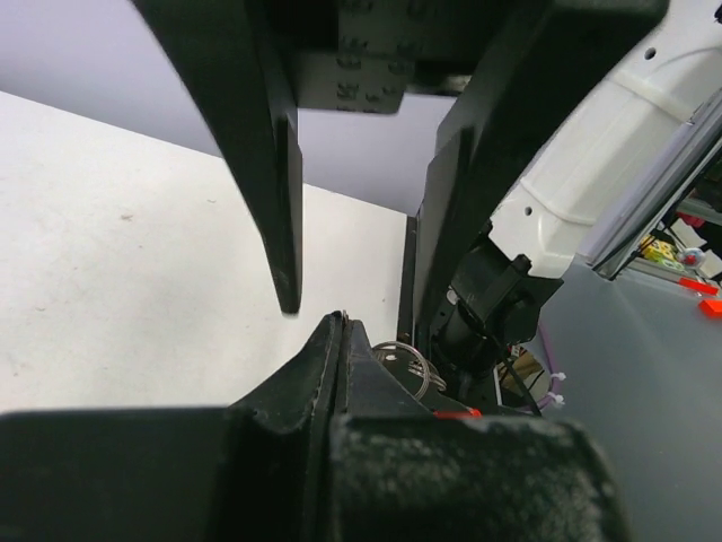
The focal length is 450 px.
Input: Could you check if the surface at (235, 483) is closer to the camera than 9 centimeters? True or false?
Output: true
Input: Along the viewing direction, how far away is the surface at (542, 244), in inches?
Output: approximately 12.9 inches
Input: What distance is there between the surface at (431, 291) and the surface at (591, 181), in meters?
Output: approximately 0.212 meters
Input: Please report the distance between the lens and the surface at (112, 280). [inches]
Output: approximately 16.4 inches
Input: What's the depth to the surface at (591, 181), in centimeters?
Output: approximately 30.3 centimeters
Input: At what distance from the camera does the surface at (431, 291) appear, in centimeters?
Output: approximately 15.5 centimeters
